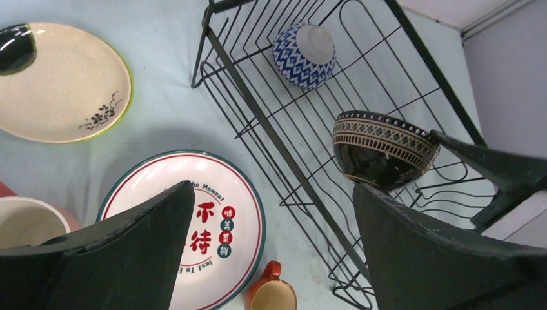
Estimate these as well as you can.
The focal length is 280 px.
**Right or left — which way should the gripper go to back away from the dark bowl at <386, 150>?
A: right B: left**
B

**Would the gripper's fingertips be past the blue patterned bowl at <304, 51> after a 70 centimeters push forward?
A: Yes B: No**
A

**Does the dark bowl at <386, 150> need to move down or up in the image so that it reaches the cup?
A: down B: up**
A

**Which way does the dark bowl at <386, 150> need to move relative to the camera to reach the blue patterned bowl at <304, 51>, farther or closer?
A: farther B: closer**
A

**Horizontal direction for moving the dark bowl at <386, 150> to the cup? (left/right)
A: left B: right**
A

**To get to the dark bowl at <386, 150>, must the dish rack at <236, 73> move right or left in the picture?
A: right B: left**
A

